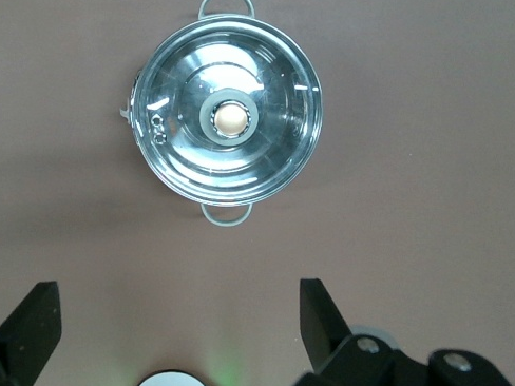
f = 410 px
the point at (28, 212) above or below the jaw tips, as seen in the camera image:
above
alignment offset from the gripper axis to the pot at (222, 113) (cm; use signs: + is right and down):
[3.0, -5.3]
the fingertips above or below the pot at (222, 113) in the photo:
below
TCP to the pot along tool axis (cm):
30.7
